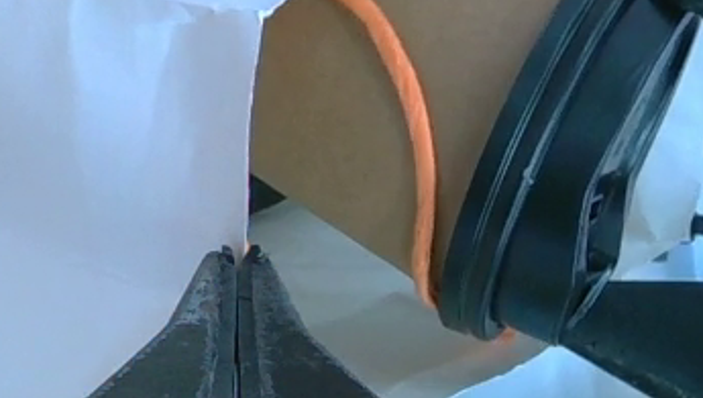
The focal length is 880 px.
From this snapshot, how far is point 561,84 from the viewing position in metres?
0.165

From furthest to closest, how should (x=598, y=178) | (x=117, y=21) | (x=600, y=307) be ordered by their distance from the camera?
(x=600, y=307) > (x=598, y=178) > (x=117, y=21)

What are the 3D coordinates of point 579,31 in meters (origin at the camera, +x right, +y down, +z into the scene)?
(0.041, -0.031, 0.165)

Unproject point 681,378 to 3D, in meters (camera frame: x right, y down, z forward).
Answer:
(0.070, 0.038, 0.199)

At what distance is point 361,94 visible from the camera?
0.191 meters

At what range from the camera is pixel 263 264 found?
135 millimetres

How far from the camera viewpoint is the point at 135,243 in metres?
0.150

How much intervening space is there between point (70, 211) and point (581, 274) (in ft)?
0.328

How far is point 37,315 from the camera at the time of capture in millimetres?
167

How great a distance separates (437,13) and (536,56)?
0.088 ft

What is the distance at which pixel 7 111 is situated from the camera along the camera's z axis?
6.43 inches

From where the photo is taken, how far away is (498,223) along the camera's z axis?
6.68 inches

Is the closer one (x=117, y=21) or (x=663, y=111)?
(x=117, y=21)

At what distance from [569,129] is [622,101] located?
1.1 centimetres

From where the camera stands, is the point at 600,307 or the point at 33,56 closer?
the point at 33,56

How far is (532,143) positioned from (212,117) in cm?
6.2

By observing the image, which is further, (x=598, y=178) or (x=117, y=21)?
(x=598, y=178)

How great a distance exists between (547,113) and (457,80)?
0.021 metres

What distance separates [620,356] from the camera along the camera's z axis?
0.663ft

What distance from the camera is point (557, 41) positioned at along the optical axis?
16.4cm

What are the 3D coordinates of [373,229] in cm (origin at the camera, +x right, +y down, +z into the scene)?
(0.4, 0.6, 19.3)

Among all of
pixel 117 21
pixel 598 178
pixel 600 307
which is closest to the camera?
pixel 117 21

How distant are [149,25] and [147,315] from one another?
0.050 m
